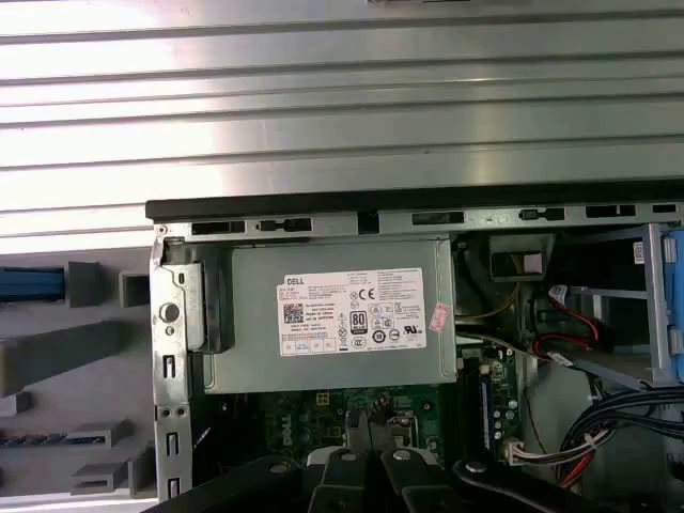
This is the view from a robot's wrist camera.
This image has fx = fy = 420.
depth of point [419, 428] ... 360mm
depth of point [376, 138] ... 386mm
depth of point [552, 224] ... 217mm
